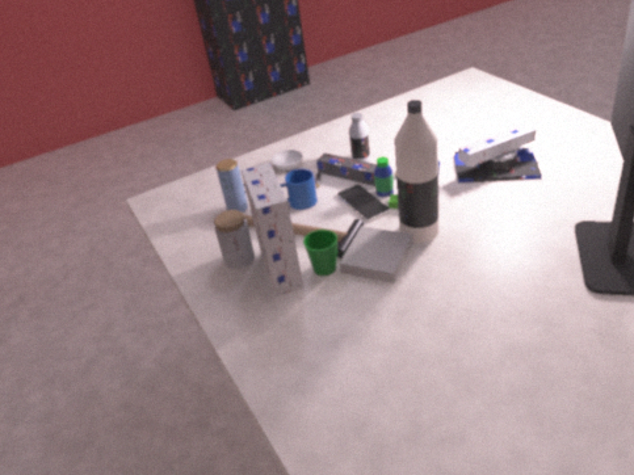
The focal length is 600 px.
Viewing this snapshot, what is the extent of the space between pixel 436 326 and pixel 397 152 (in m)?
0.348

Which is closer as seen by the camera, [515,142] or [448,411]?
[448,411]

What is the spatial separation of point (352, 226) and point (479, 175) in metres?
0.363

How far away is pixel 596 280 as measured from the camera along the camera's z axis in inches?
44.50

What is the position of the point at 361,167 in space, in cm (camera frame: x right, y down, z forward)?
(11.2, -17.6, 149.8)

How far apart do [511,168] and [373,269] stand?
49.8 cm

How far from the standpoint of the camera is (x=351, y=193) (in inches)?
57.85

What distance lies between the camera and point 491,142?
4.697ft

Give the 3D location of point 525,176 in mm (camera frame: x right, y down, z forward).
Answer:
(501, -147, 1428)

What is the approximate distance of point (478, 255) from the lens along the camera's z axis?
1244 millimetres

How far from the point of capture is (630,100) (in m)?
1.140

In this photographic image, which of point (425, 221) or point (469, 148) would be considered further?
point (469, 148)

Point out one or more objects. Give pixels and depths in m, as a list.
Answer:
- bottle [383, 177]: 1.417 m
- bowl [288, 159]: 1.644 m
- box [273, 228]: 1.127 m

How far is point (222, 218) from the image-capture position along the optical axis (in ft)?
4.155

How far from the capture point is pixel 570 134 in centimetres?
157.1

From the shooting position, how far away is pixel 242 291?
4.101 feet

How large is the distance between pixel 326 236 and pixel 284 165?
385 millimetres
